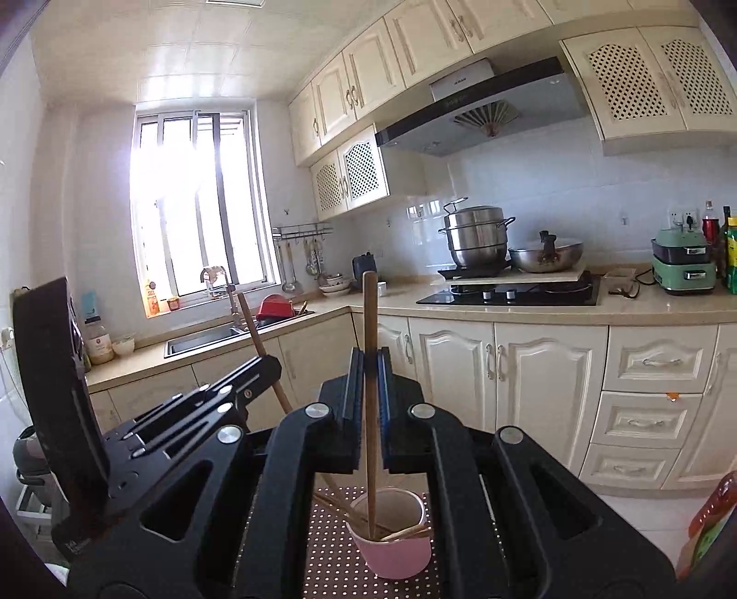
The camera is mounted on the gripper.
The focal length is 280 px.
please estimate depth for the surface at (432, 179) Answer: Somewhere near 1.63 metres.
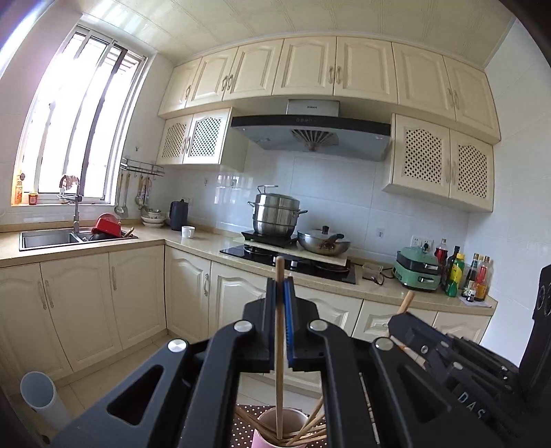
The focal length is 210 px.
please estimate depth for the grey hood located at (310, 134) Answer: Somewhere near 1.13 metres.
